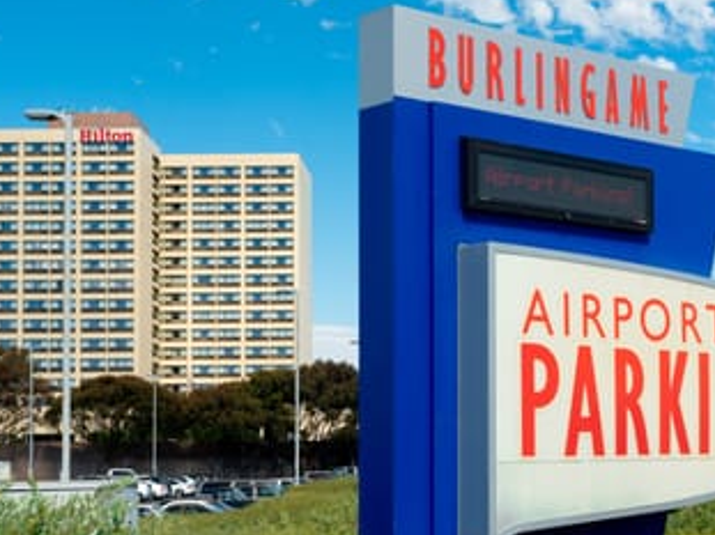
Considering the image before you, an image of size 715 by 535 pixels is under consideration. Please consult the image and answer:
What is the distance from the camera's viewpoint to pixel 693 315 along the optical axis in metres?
12.7

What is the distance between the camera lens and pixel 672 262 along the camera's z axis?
13.0m

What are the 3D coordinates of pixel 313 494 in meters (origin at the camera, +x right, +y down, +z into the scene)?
(-0.77, 3.96, 26.20)

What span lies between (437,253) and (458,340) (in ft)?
2.13

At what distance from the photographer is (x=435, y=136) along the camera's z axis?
10.9 meters

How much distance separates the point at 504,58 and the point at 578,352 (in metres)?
2.35

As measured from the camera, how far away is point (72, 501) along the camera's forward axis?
8.13m

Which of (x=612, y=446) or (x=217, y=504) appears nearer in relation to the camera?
(x=612, y=446)

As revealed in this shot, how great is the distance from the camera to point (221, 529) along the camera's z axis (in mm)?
17783

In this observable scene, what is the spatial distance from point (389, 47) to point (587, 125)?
231 centimetres

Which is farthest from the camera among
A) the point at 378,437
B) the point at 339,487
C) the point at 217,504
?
the point at 217,504

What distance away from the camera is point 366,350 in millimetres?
10648

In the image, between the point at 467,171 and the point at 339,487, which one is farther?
the point at 339,487

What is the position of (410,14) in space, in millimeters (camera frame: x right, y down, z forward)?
(388, -1855, 10919)

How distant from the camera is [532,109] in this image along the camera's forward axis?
11842 millimetres

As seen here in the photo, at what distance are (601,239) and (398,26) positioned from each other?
2.78m

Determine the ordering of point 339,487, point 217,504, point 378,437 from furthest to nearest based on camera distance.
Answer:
1. point 217,504
2. point 339,487
3. point 378,437

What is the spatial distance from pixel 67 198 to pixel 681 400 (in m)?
22.3

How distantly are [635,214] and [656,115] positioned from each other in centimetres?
102

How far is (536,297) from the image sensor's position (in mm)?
11249

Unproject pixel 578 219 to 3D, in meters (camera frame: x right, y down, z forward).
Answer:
(1.76, -0.39, 12.04)

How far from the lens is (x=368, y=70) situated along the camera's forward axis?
10897 millimetres
